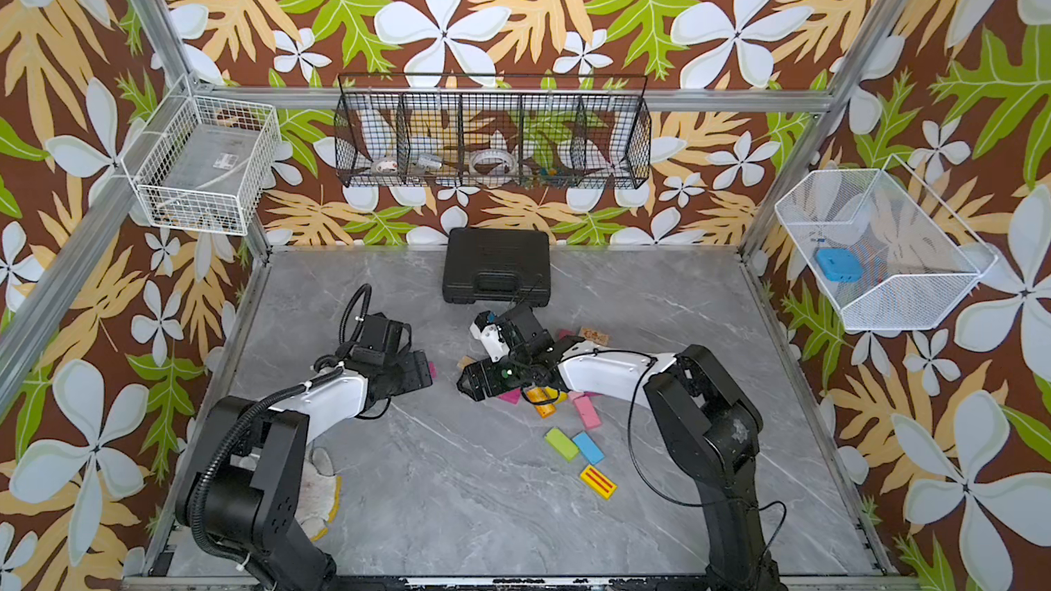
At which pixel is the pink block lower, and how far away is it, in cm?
(590, 419), 94.2 cm
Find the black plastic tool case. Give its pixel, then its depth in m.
(508, 266), 1.144 m
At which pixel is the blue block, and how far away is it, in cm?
(594, 454), 90.6 cm
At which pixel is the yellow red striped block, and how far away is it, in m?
(607, 487), 0.872 m
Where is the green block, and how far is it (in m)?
(559, 442), 0.917 m
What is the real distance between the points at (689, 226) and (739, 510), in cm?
79.1
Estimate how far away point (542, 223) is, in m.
1.22
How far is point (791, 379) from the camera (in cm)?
103.3
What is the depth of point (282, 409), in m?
0.52
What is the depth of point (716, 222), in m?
1.22
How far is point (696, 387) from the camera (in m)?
0.60
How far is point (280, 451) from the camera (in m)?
0.47
